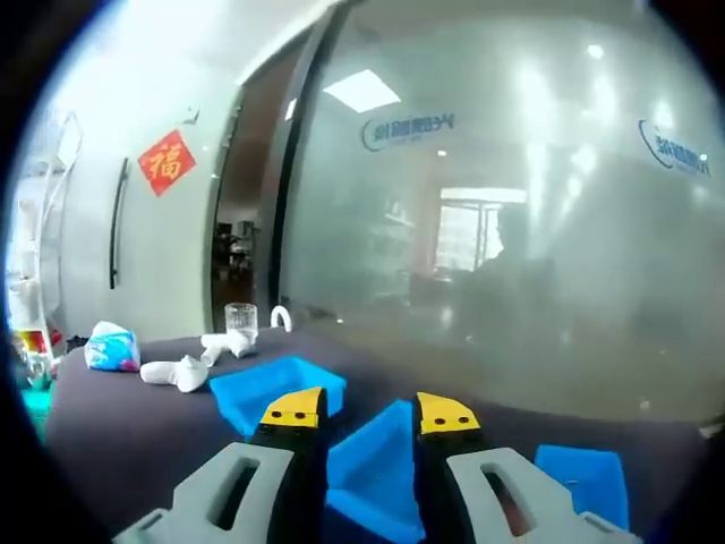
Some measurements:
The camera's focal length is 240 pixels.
the spot at pixel (315,411) vs the spot at pixel (488,306) nearer	the spot at pixel (315,411)
farther of the spot at pixel (491,286) and the spot at pixel (420,281)	the spot at pixel (420,281)
the spot at pixel (357,81)/the spot at pixel (535,221) closer to camera	the spot at pixel (535,221)
the spot at pixel (327,228) range from camera	60.9 centimetres
3D dist the spot at pixel (315,411) to the spot at pixel (420,281)	40.9 centimetres
